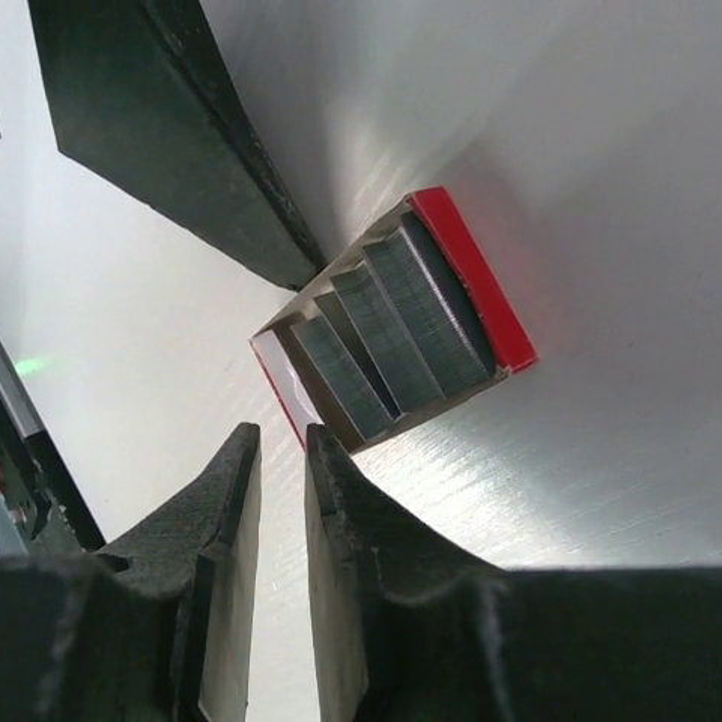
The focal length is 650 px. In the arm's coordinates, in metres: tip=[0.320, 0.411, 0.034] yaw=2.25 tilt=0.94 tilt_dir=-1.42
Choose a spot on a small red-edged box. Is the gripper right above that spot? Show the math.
Small red-edged box: pixel (298, 390)
Where the gripper would land: (347, 404)
Gap right in the image ≈ -0.009 m
Gap up in the image ≈ 0.003 m
Image right, in the arm's axes = (cos(yaw), sin(yaw)) = (cos(2.25), sin(2.25)) = (-0.628, 0.778)
Image up, in the arm's axes = (-sin(yaw), cos(yaw)) = (-0.778, -0.628)
Move = gap right * image right + gap up * image up = -0.009 * (-0.628, 0.778) + 0.003 * (-0.778, -0.628) = (0.003, -0.009) m
Target = tip + move = (0.320, 0.411) + (0.003, -0.009) = (0.323, 0.402) m
Length of the move = sqrt(0.003^2 + (-0.009)^2) = 0.009 m
Lined up (within 0.02 m)? 0.009 < 0.02, so yes
